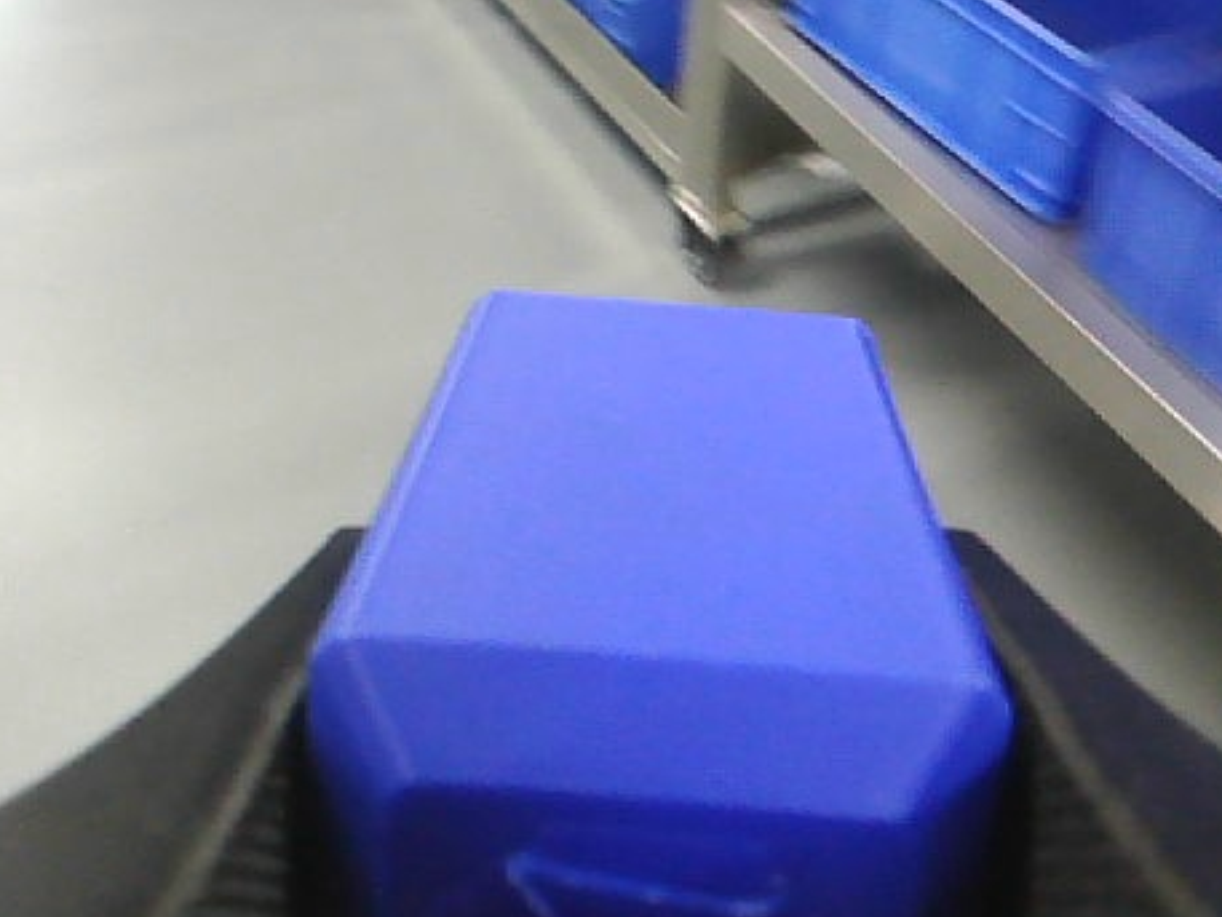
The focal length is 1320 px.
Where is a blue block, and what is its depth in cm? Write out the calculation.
Position in the image: (656, 680)
Opposite edges: (322, 636), (982, 636)
Size in pixels = 982 - 322 = 660 px
True size ~ 4.7 cm
Distance from the camera = focal length * true size / size in pixels = 1320 * 4.7 / 660 = 9.4 cm
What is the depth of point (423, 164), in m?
1.840
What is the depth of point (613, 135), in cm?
192.5
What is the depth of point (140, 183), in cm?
177.2
